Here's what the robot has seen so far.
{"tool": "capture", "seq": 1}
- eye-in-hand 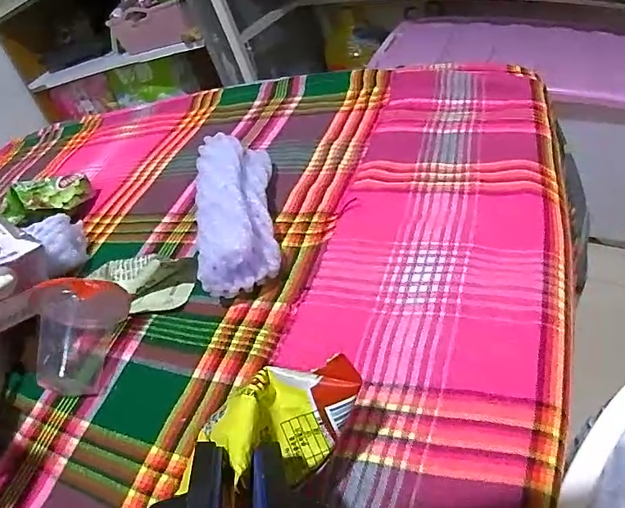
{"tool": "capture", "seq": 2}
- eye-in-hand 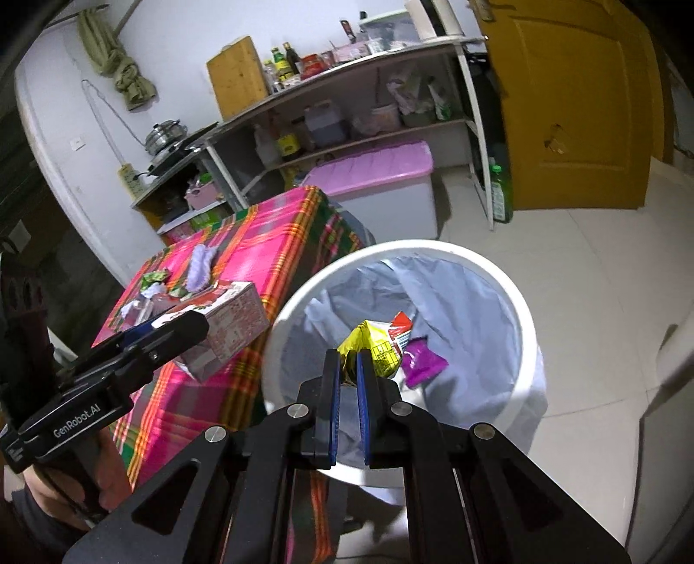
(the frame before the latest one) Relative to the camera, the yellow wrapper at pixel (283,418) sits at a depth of 0.126 meters.
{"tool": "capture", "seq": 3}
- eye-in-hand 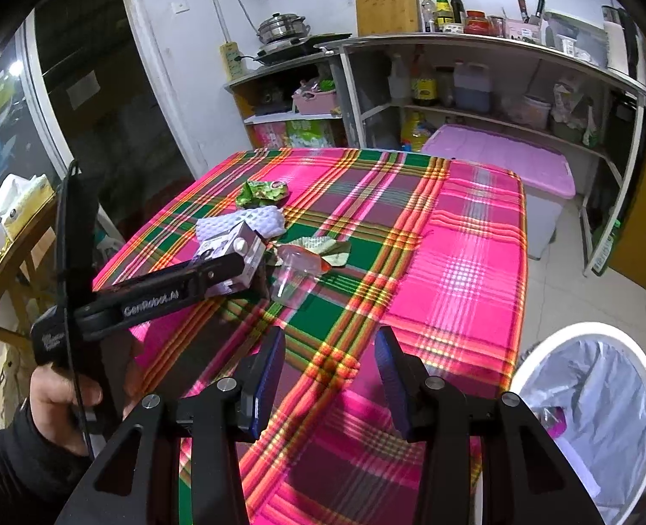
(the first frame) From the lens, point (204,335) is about 0.206 meters away.
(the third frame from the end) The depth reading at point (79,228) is 0.277 meters.
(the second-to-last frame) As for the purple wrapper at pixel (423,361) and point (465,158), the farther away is point (465,158).
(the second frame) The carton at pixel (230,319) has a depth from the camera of 0.163 meters.
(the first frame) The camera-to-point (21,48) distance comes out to 1.210 meters.
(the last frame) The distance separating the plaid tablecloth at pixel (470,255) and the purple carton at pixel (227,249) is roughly 0.206 meters.
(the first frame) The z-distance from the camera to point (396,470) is 0.142 meters.
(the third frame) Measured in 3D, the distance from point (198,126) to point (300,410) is 1.425 meters.
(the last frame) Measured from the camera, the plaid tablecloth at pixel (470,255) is 0.207 meters away.
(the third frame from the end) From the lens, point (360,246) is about 0.223 meters away.
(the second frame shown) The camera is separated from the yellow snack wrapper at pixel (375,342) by 0.128 meters.
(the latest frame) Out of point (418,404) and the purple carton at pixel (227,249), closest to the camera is point (418,404).
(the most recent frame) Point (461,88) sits 0.761 meters from the camera.
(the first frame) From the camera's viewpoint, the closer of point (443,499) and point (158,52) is point (443,499).
